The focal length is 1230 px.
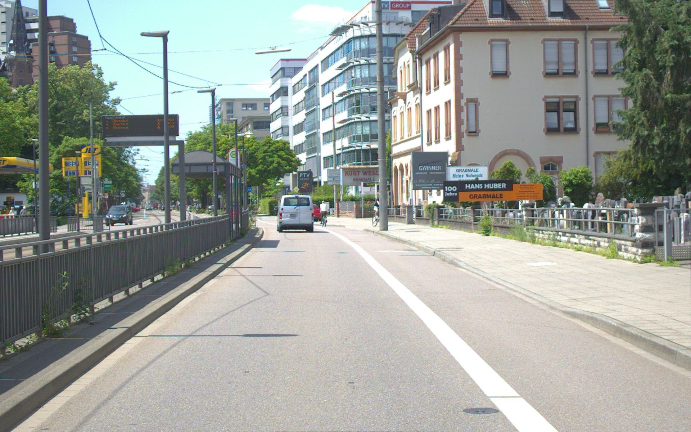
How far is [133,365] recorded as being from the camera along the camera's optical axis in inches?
433

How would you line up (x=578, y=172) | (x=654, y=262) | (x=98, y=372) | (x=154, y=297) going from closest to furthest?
1. (x=98, y=372)
2. (x=154, y=297)
3. (x=654, y=262)
4. (x=578, y=172)

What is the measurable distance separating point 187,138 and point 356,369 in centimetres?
1665

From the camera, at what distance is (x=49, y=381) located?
9211mm

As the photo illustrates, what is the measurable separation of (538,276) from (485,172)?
4741 centimetres

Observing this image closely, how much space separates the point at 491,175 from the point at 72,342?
166ft

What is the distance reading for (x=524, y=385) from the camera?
10100 millimetres

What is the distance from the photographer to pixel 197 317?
1585cm

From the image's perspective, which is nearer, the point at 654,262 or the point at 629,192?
the point at 654,262

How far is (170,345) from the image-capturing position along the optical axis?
1259 centimetres

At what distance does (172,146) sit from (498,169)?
1847 inches

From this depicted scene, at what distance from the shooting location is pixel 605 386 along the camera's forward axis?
33.0 ft

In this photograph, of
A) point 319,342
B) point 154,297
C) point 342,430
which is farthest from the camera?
point 154,297

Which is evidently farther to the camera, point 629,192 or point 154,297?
point 629,192

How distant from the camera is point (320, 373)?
10562 mm

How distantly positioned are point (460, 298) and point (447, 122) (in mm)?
59534

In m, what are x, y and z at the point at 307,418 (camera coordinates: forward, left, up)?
(8.35, 0.24, -1.39)

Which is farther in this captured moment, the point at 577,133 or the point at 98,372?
the point at 577,133

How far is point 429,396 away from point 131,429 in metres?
2.59

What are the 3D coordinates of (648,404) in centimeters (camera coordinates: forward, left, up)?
(907, -225, -141)

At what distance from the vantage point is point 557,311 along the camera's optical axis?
56.6ft

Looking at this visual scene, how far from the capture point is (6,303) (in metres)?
10.6

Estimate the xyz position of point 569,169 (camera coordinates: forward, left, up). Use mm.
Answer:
(72350, -13290, 2490)
